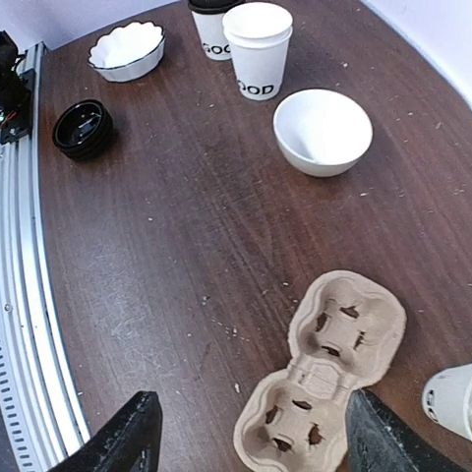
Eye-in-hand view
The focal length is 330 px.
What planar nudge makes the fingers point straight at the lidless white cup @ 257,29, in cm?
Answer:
0.9 centimeters to the right and 17.7 centimeters up should do it.
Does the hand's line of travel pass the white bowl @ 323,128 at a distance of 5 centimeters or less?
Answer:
no
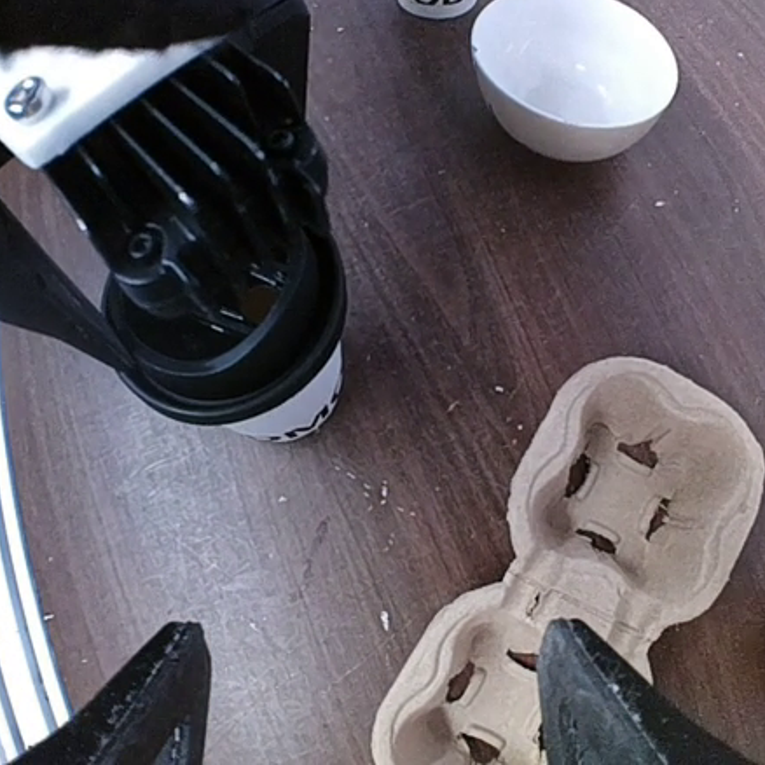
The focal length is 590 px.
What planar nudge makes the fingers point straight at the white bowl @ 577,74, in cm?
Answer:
13.0 centimeters to the right and 10.8 centimeters up should do it.
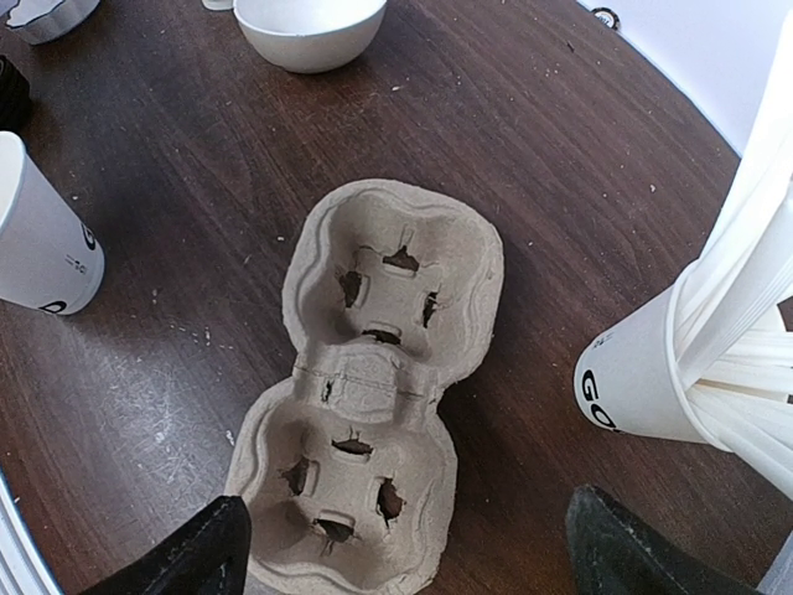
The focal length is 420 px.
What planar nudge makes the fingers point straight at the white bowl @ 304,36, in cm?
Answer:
6.7 centimeters to the left and 14.7 centimeters up should do it.
